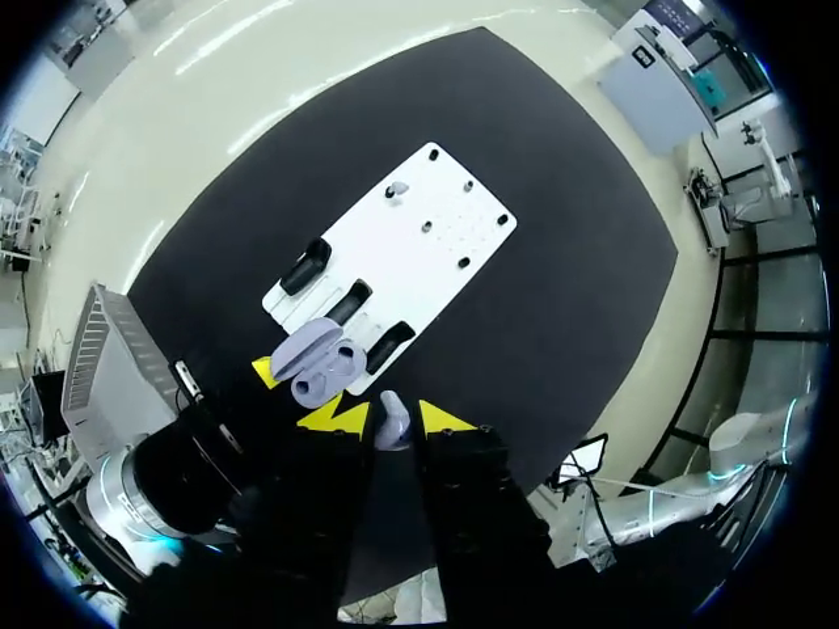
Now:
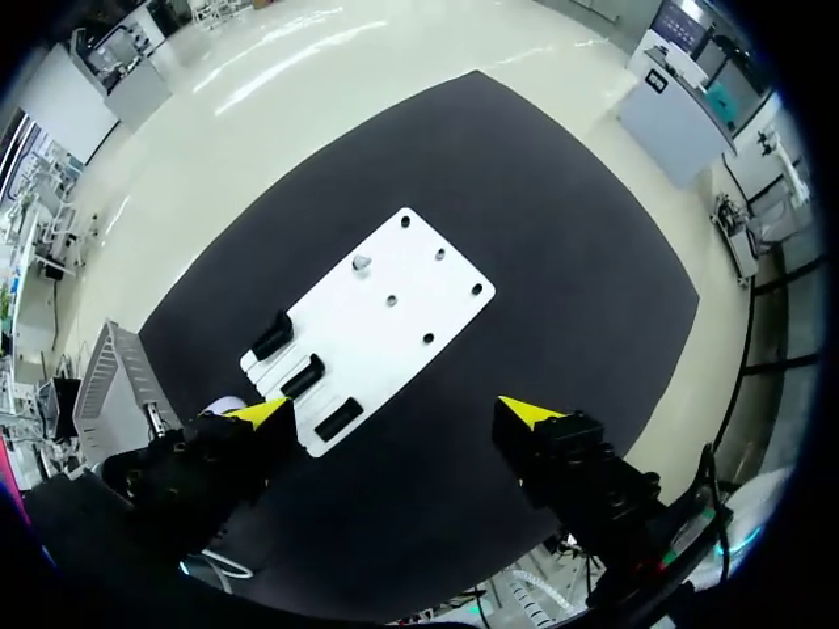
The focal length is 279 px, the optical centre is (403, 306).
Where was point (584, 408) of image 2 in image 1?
[592, 332]
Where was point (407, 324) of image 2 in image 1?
[442, 249]
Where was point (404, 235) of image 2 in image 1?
[433, 166]
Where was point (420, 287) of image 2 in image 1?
[452, 215]
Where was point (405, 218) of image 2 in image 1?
[434, 151]
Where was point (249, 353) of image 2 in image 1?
[274, 289]
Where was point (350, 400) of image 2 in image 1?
[400, 324]
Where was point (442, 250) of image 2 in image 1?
[470, 182]
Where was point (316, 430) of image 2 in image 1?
[366, 361]
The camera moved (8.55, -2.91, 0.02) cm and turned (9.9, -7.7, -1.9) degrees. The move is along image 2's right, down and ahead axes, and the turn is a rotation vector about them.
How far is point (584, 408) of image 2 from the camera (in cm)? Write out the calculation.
Same point in image 1: (592, 332)
Lens distortion: too large to triangulate
Estimated depth ≈ 29.2 cm
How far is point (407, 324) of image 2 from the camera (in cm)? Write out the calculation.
Same point in image 1: (442, 249)
Lens distortion: small
Without the rotation = (442, 249) rotated by (-9.9, 7.7, 1.9) degrees = (481, 299)
Parallax in x = 481 − 407 = 74 px
Pixels from centre = 481 − 403 = 78 px
Depth = (focal length × move right − pixels from centre × move ahead) / parallax = (279 × 8.55 − 78 × 0.02) / 74 = (2385.45 − 1.56) / 74 = 2383.89 / 74 = 32.2 cm
